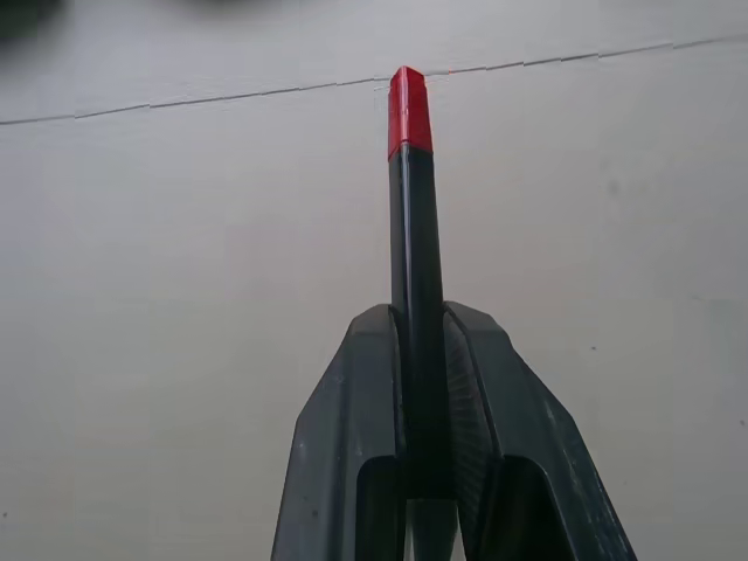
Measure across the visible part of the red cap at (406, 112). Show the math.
Real size: about 1.0 cm
Endpoints: (388, 112), (428, 112)
Size in the image = 428 - 388 = 40 px
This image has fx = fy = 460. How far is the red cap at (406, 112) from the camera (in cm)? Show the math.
Distance = focal length * real size / size in the image = 460 * 1.0 / 40 = 11.5 cm
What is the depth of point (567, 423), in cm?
6.4
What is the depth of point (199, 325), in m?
0.160
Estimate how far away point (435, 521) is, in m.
0.073
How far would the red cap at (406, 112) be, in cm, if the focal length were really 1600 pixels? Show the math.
Distance = focal length * real size / size in the image = 1600 * 1.0 / 40 = 40.0 cm
